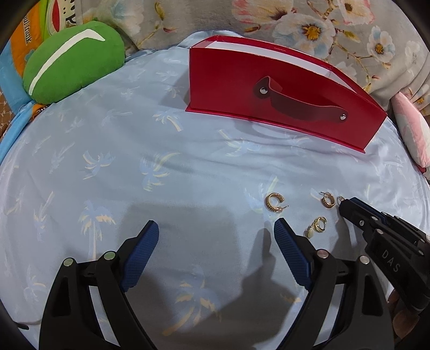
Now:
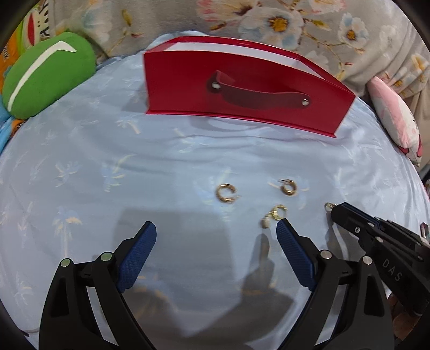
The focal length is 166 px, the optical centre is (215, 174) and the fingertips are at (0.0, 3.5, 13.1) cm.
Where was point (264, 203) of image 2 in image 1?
[307, 215]
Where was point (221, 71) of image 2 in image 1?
[271, 77]
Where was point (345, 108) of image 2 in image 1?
[377, 126]
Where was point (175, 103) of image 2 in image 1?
[219, 104]
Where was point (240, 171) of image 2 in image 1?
[285, 180]
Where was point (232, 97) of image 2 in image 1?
[277, 105]
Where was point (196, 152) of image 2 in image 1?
[243, 157]
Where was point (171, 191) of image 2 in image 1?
[220, 196]
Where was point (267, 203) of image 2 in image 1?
[310, 215]
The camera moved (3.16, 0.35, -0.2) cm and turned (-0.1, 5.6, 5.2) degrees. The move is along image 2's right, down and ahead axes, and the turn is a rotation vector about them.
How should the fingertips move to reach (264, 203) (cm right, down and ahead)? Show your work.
In image 1: (307, 215)
Lens distortion: too large to triangulate
Estimated depth ≈ 14.4 cm
Right of the camera ≈ 4.4 cm
Down from the camera ≈ 2.6 cm
From the fingertips = (right, down, depth) - fingertips = (4.4, 2.6, 14.4) - (0.0, 3.5, 13.1) = (4.4, -0.9, 1.3) cm
Is that point where the fingertips would close? maybe
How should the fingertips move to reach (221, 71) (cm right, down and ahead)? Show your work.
In image 1: (271, 77)
Lens distortion: too large to triangulate
Estimated depth ≈ 17.3 cm
Right of the camera ≈ 0.8 cm
Down from the camera ≈ -12.5 cm
From the fingertips = (right, down, depth) - fingertips = (0.8, -12.5, 17.3) - (0.0, 3.5, 13.1) = (0.8, -16.0, 4.2) cm
Is that point where the fingertips would close? no
